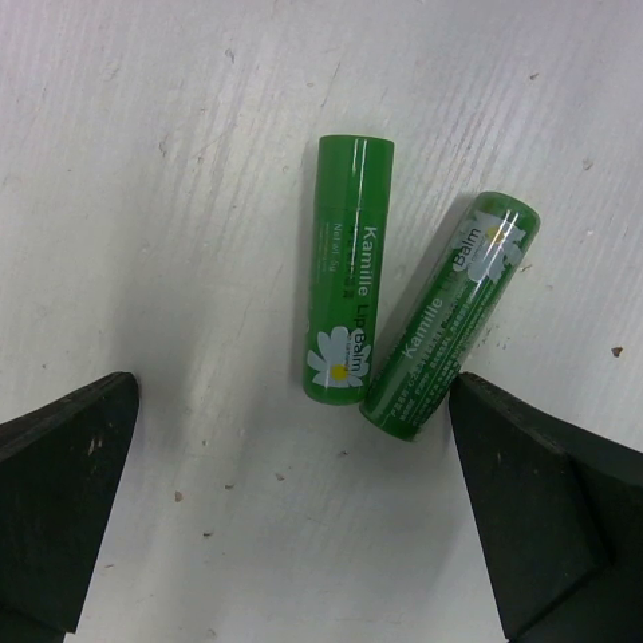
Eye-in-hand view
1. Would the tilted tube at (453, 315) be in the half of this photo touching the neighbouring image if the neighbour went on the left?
no
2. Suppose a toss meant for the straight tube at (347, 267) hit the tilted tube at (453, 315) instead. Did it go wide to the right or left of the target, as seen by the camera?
right
